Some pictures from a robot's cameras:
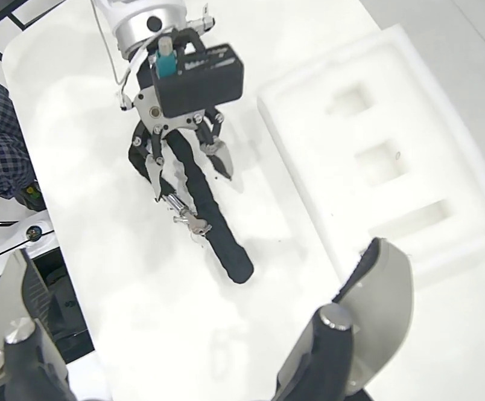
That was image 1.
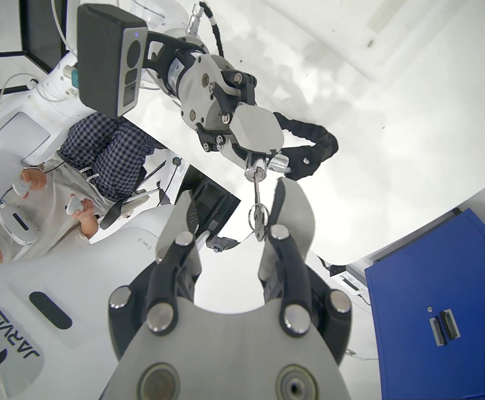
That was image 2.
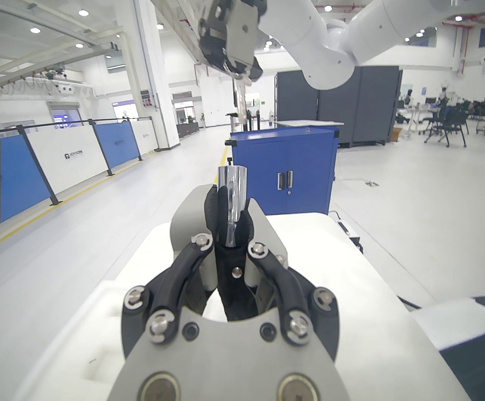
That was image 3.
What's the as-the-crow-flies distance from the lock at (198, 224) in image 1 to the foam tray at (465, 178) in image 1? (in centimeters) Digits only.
34.3
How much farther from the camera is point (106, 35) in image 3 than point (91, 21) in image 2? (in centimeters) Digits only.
406.1
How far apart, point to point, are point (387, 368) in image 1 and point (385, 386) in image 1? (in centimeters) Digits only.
2.4
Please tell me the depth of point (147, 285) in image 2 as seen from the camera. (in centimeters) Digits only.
7.5
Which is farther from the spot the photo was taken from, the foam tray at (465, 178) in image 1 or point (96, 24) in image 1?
point (96, 24) in image 1
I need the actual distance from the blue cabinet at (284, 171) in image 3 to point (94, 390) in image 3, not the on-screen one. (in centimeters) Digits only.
113.6
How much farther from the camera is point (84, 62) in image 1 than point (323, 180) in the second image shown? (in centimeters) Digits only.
8.7
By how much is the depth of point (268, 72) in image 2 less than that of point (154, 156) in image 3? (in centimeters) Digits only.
529.9
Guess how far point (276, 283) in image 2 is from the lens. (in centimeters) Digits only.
7.7
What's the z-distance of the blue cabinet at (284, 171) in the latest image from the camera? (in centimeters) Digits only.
112.3
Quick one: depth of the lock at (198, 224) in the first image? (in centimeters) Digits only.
40.3
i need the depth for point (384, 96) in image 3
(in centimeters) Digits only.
348.6
